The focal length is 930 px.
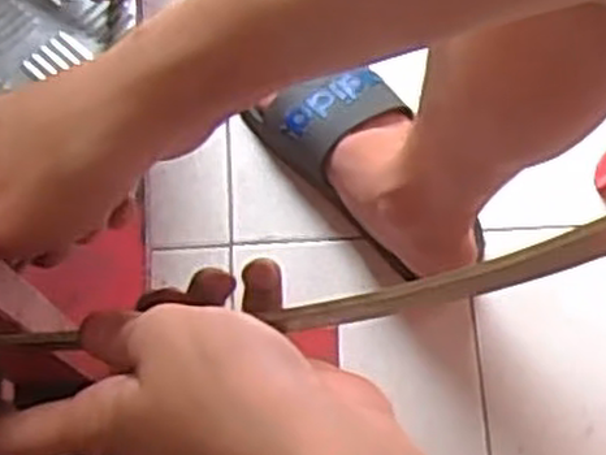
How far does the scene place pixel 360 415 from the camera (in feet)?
0.932

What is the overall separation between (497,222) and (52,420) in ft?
1.794

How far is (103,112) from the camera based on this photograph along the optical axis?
0.298 metres

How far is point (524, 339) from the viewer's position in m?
0.774

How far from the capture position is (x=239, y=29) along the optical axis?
11.22 inches

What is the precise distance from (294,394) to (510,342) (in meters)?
0.528

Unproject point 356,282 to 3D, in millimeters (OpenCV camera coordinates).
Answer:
(46, 46, 784)

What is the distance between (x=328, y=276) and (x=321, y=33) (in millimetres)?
503

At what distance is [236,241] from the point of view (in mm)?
791

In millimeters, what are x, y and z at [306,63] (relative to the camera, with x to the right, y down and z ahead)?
(1, -53, 300)

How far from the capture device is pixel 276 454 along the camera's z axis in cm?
26.4

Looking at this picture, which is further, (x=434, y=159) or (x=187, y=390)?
(x=434, y=159)

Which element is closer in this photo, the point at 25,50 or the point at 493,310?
the point at 25,50

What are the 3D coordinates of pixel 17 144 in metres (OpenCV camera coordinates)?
(-0.093, -0.027, 0.309)

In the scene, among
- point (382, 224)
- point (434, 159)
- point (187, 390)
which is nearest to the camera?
point (187, 390)

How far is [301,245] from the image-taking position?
79.2cm

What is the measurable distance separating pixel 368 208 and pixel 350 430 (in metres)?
0.449

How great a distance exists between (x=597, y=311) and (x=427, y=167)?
0.835ft

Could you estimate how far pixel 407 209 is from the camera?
2.242ft

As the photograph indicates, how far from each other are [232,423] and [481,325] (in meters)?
0.534

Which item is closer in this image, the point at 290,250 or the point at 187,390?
the point at 187,390

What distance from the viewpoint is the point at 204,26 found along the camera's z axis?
0.286 m

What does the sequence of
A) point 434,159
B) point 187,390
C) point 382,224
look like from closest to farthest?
point 187,390
point 434,159
point 382,224
